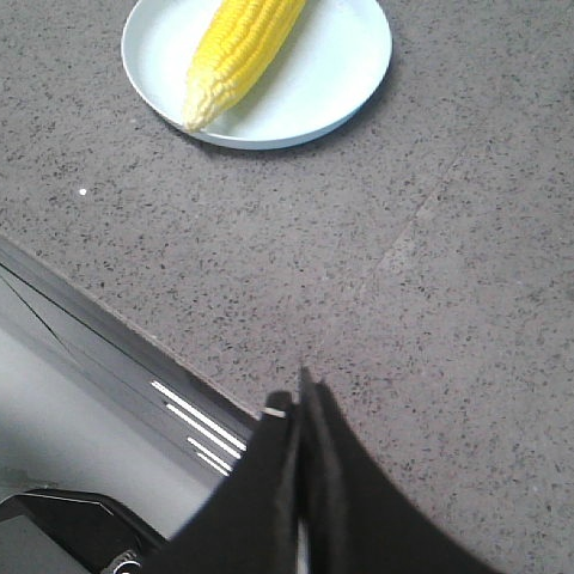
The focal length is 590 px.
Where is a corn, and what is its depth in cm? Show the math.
Position in the image: (236, 47)
Opposite edges: (201, 38), (262, 75)
Span in pixels = √((262 - 201)² + (75 - 38)²) = 71 px
Real span ≈ 4.3 cm
Distance from the camera = focal length × real span / span in pixels = 590 × 4.3 / 71 = 35.7 cm
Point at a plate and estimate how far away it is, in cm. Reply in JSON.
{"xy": [333, 78], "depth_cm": 41.6}
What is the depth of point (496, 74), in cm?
42.4
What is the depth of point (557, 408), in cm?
30.8
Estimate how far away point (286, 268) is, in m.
0.34
